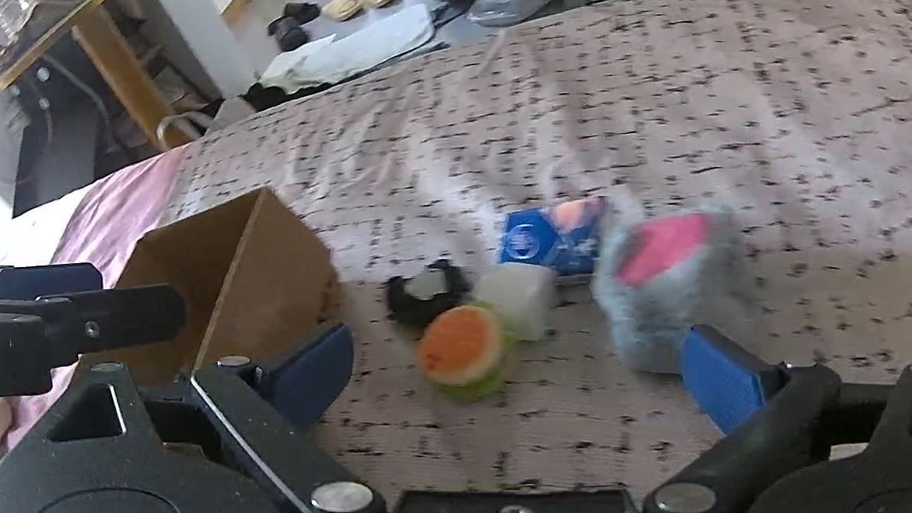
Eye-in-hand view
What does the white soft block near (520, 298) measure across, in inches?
Approximately 1.9 inches.
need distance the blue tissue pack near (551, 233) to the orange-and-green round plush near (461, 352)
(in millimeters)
They're about 99 millimeters apart.
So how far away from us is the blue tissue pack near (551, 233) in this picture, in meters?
Roughly 0.365 meters from the viewpoint.
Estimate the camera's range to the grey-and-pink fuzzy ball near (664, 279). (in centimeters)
The depth is 26.4 centimeters.
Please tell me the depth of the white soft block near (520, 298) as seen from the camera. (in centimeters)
Depth: 32.5 centimeters.
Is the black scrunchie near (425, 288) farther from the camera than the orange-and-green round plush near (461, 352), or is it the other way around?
The black scrunchie is the more distant one.
